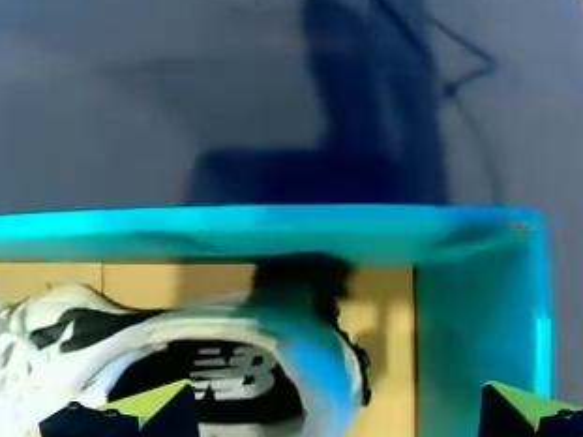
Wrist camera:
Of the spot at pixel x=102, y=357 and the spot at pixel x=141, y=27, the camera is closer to the spot at pixel x=102, y=357.
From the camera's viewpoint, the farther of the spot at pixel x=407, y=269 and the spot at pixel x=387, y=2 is the spot at pixel x=387, y=2.
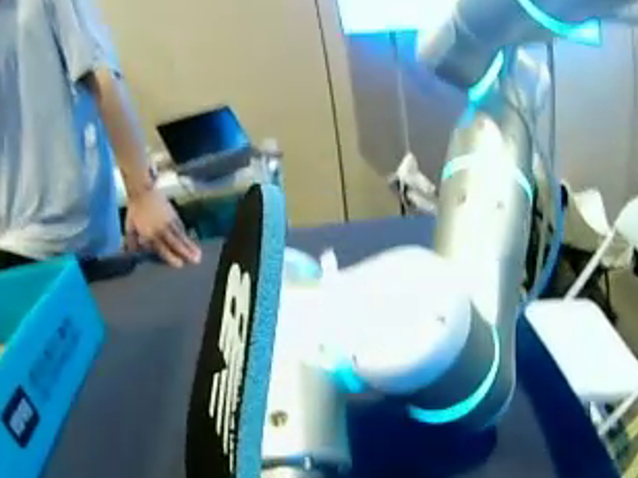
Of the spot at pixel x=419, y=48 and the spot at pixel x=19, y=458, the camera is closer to the spot at pixel x=19, y=458.
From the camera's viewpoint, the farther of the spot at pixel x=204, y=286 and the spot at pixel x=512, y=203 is the spot at pixel x=204, y=286.
